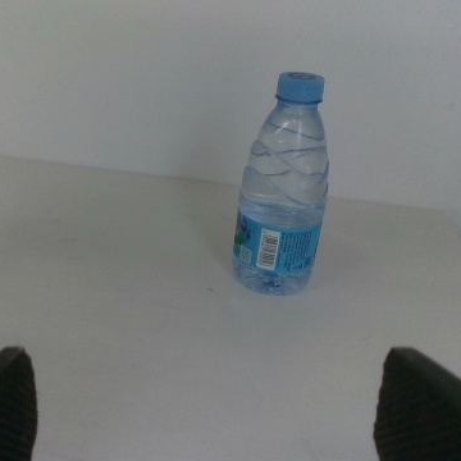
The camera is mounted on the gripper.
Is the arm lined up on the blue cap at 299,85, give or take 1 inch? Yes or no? no
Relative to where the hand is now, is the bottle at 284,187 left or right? right
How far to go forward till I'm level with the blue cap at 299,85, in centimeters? 29.1 centimeters
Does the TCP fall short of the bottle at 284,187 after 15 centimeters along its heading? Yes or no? yes
